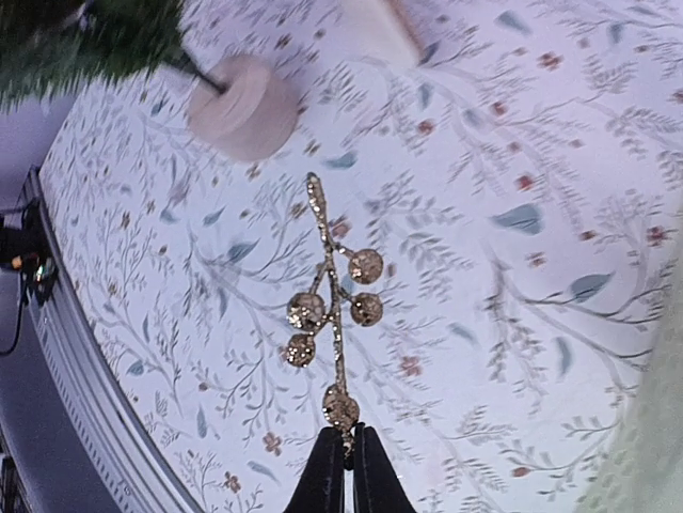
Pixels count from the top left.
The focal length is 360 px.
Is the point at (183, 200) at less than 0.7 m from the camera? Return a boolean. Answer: true
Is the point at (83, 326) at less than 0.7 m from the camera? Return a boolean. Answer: true
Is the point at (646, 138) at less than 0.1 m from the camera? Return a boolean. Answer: false
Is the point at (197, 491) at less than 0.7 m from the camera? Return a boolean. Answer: true
